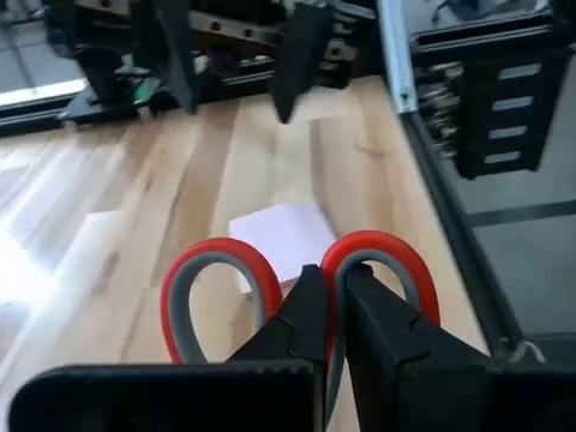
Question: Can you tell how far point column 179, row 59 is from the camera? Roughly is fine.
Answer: 20 centimetres

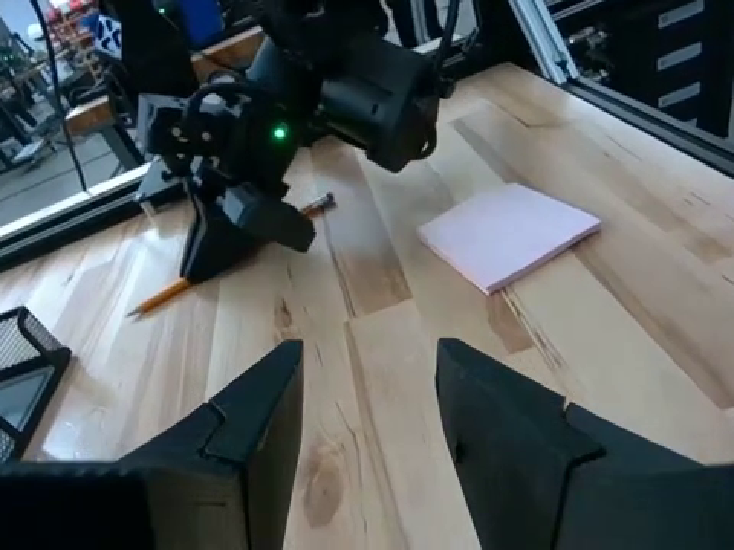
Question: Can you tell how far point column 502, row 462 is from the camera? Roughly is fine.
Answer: 8 centimetres

